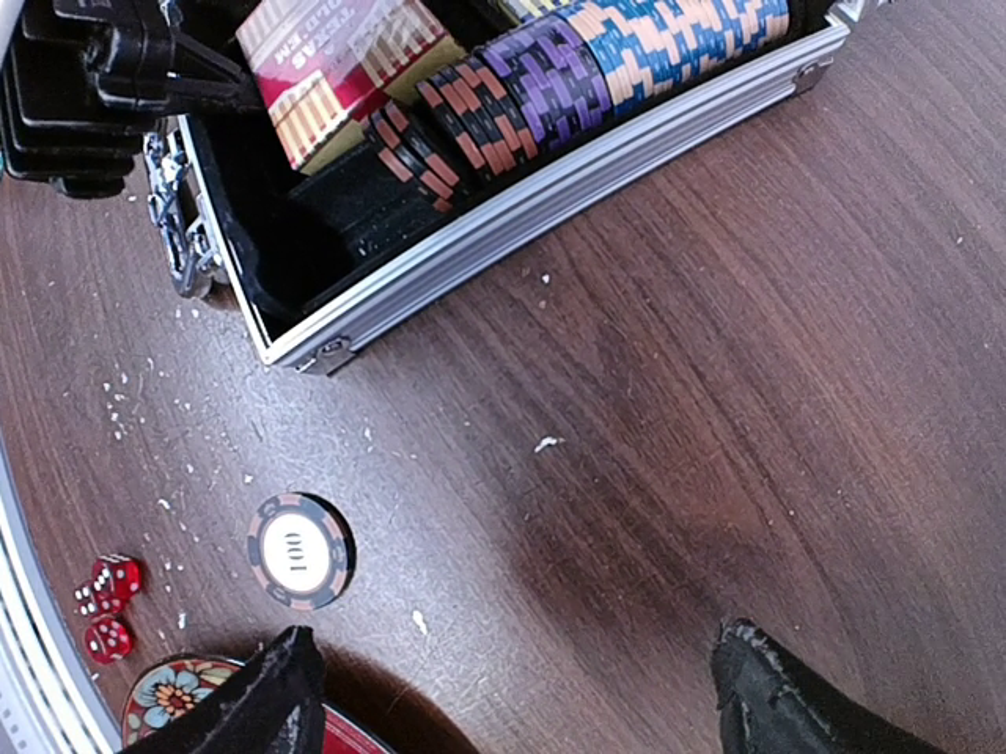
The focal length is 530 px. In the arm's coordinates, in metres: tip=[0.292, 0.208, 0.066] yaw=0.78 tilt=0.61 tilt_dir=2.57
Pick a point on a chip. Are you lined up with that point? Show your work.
Chip: at (302, 550)
Going straight down, the gripper lands at: (548, 593)
Error right in the image ≈ -0.079 m
Error up in the image ≈ 0.009 m
Image right, in the arm's axes = (cos(yaw), sin(yaw)) = (cos(0.78), sin(0.78)) = (0.711, 0.703)
Image up, in the arm's axes = (-sin(yaw), cos(yaw)) = (-0.703, 0.711)
Move = error right × image right + error up × image up = -0.079 × (0.711, 0.703) + 0.009 × (-0.703, 0.711) = (-0.062, -0.049) m
New position = tip + move = (0.292, 0.208) + (-0.062, -0.049) = (0.230, 0.159) m
Distance to move = √((-0.062)² + (-0.049)²) = 0.079 m
Lined up (within 0.02 m)? 0.079 ≥ 0.02, so no
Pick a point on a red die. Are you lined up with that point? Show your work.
Red die: at (106, 640)
Going straight down, the gripper lands at: (548, 593)
Error right in the image ≈ -0.181 m
Error up in the image ≈ -0.043 m
Image right, in the arm's axes = (cos(yaw), sin(yaw)) = (cos(0.78), sin(0.78)) = (0.711, 0.703)
Image up, in the arm's axes = (-sin(yaw), cos(yaw)) = (-0.703, 0.711)
Move = error right × image right + error up × image up = -0.181 × (0.711, 0.703) + (-0.043) × (-0.703, 0.711) = (-0.098, -0.158) m
New position = tip + move = (0.292, 0.208) + (-0.098, -0.158) = (0.194, 0.050) m
Distance to move = √((-0.098)² + (-0.158)²) = 0.186 m
Lined up (within 0.02 m)? 0.186 ≥ 0.02, so no
